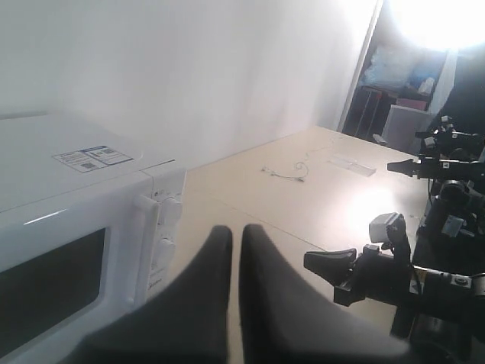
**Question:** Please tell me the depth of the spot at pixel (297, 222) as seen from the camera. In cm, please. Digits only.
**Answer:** 103.6

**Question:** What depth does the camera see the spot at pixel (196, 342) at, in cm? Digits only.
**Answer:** 5.5

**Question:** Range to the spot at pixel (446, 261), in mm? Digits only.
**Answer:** 1030

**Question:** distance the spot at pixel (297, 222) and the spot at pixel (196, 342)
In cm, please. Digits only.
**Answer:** 99.8

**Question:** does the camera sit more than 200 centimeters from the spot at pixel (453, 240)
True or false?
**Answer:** False

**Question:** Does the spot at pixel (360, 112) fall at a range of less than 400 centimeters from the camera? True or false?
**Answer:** True

